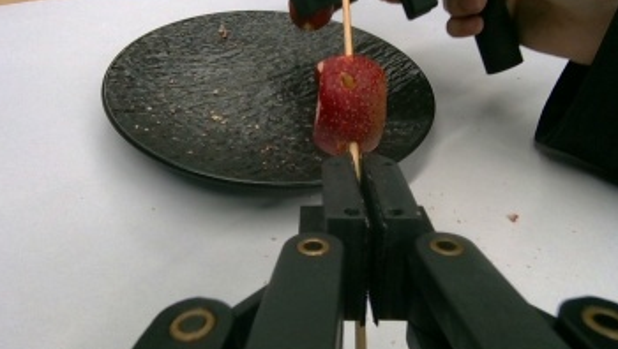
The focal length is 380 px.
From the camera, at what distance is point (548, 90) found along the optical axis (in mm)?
321

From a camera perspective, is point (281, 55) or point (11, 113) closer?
point (11, 113)

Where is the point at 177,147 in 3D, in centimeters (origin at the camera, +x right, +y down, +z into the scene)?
(-6.8, -1.4, 19.9)

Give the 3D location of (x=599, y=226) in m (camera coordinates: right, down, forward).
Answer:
(0.163, 0.029, 0.210)

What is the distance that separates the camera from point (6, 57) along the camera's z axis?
0.279 metres

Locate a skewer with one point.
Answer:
(346, 4)

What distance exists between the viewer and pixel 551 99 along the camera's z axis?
0.840 feet

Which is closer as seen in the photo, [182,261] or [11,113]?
[182,261]

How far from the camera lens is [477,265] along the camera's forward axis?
0.064m

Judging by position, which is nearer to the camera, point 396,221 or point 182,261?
point 396,221

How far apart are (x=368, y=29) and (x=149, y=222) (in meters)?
0.294

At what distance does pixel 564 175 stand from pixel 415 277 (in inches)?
8.77

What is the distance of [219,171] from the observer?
0.606 feet

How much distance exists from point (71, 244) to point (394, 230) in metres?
0.159

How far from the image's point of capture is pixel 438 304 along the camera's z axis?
0.201 ft

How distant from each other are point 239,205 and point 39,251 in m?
0.089

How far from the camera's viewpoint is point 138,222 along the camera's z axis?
0.186 meters

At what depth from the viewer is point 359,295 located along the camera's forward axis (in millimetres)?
81
